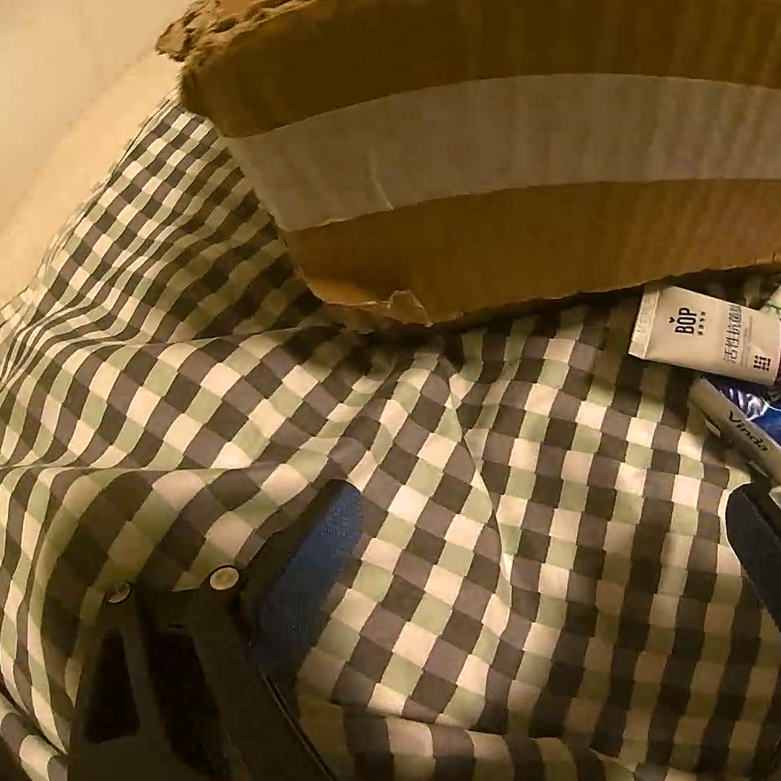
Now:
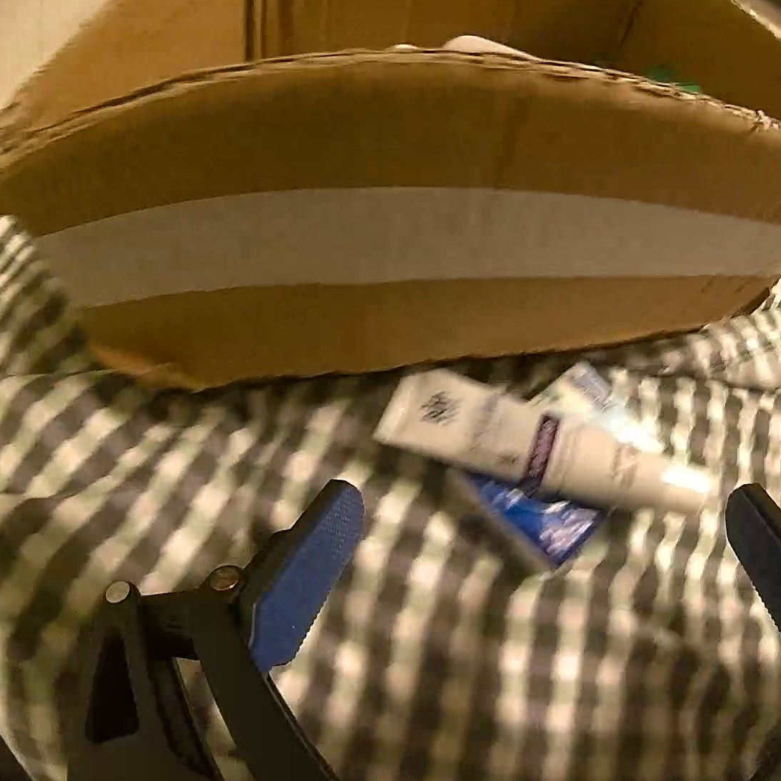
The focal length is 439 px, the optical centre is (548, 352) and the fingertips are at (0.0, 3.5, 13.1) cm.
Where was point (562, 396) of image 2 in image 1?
out of view
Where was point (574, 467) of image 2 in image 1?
out of view
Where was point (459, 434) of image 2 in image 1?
[712, 343]
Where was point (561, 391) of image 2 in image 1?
out of view
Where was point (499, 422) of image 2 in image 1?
[747, 327]
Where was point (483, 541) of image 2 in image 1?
[729, 456]
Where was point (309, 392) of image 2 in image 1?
[536, 324]
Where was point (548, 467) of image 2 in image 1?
out of view
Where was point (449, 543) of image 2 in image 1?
[700, 461]
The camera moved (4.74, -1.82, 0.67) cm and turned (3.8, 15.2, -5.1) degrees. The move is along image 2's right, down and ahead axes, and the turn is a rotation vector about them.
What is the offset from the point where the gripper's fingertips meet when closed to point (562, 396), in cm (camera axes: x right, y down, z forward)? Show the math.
Same point in image 1: out of view, so can't triangulate
Depth ≈ 17.3 cm
Right of the camera = (x - centre x) * depth / focal length = (562 - 548) * 17.3 / 439 = 0.6 cm
Down from the camera = (y - centre y) * depth / focal length = (396 - 352) * 17.3 / 439 = 1.7 cm
From the fingertips = (right, down, depth) - fingertips = (0.6, 1.7, 17.3) - (0.0, 3.5, 13.1) = (0.6, -1.8, 4.2) cm
Is that point where the fingertips would close? no
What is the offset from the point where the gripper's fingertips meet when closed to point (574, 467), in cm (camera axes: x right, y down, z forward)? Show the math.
Same point in image 1: out of view, so can't triangulate
Depth ≈ 14.7 cm
Right of the camera ≈ 0.9 cm
Down from the camera ≈ 4.0 cm
From the fingertips = (right, down, depth) - fingertips = (0.9, 4.0, 14.7) - (0.0, 3.5, 13.1) = (0.9, 0.5, 1.6) cm
Is that point where the fingertips would close? maybe
